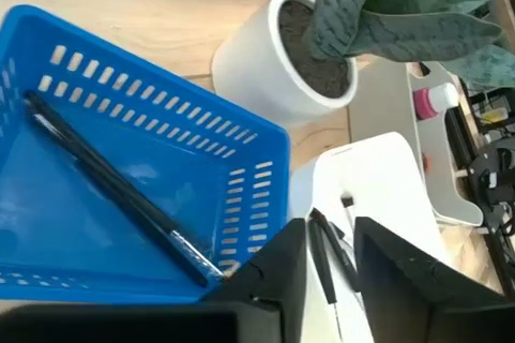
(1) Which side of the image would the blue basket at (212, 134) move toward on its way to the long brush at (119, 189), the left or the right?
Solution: Left
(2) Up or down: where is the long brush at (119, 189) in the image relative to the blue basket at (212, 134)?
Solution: Down
